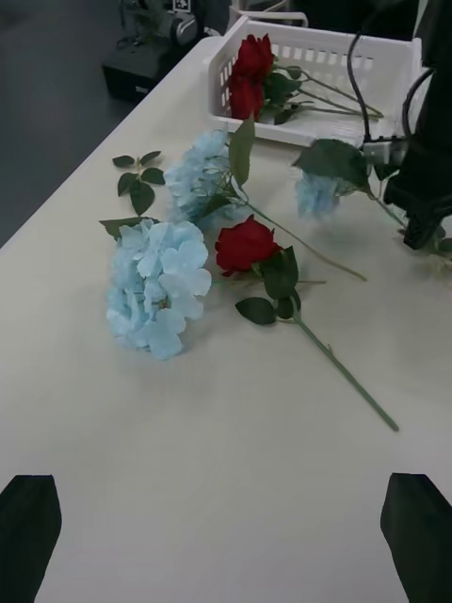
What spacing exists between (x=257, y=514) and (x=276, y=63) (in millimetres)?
855

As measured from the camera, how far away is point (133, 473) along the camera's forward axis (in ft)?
1.22

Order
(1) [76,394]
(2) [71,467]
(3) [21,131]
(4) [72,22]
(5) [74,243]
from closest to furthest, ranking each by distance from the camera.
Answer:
(2) [71,467] < (1) [76,394] < (5) [74,243] < (3) [21,131] < (4) [72,22]

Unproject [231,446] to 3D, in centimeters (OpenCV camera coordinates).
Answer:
(0.7, 15.1, 38.6)

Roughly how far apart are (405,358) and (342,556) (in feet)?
0.75

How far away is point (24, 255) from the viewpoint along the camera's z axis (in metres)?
0.54

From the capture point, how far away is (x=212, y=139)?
1.659 ft

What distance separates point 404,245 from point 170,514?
0.48 metres

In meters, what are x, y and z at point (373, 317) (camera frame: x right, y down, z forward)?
(0.193, 0.021, 0.477)

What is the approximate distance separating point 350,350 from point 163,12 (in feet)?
7.62

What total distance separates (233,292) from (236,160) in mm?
183

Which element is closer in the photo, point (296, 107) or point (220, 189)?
point (220, 189)

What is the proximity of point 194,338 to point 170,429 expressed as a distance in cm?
11.3

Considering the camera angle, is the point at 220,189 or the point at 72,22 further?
the point at 72,22

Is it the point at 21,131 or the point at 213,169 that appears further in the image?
the point at 21,131

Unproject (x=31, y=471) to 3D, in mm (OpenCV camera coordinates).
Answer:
(-195, 173, 371)

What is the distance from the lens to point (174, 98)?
31.32 inches

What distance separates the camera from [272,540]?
1.109ft

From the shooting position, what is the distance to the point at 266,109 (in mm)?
751

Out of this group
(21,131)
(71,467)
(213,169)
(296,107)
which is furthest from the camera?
(21,131)

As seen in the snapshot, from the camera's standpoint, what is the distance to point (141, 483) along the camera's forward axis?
0.36 m

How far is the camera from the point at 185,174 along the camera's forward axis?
505mm

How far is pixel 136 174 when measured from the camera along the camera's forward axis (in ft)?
2.08
